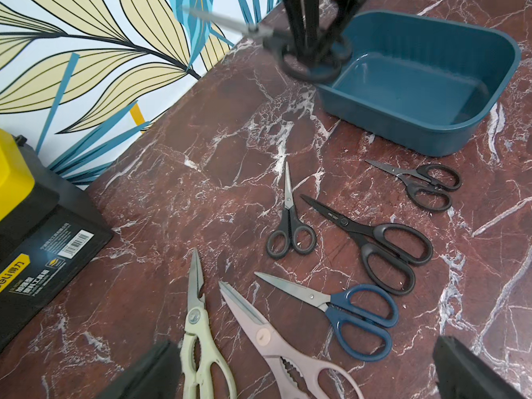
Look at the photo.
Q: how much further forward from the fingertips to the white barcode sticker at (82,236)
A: 25.3 cm
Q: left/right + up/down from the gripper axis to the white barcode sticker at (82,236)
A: 32.0 cm to the left / 13.2 cm down
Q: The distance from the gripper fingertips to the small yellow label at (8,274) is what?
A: 44.4 cm
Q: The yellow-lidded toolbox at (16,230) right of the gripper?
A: no
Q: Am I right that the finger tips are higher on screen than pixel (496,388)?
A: yes
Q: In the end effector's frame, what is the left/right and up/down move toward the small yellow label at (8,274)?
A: 37.3 cm to the left / 14.5 cm down
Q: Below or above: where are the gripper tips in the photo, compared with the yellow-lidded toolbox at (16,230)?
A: below
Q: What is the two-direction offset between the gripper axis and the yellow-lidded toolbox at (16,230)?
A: 33.9 cm to the left / 8.6 cm down
